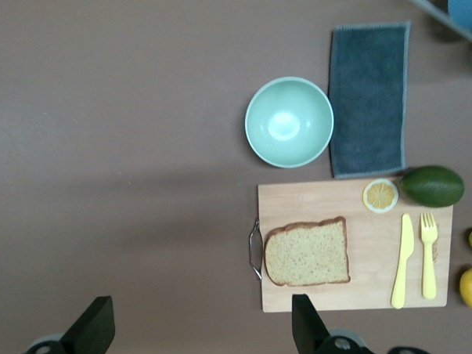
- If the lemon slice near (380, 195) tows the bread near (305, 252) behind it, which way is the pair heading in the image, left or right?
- Right
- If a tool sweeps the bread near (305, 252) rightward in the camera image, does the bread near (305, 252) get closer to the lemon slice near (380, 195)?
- Yes
